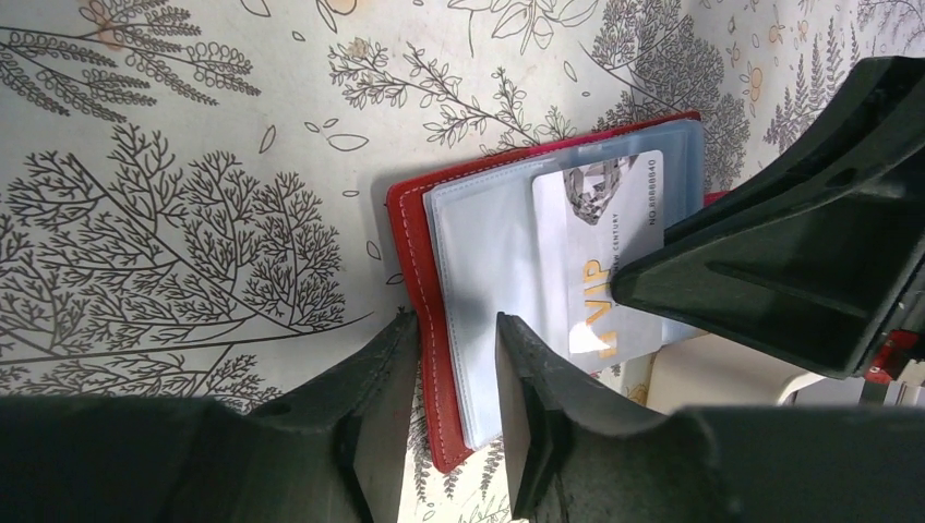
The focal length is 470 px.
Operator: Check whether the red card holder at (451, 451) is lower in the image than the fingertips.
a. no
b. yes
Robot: b. yes
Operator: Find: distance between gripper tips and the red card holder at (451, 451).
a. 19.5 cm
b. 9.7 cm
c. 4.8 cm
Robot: c. 4.8 cm
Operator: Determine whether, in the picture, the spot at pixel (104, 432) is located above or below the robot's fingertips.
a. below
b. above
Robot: a. below
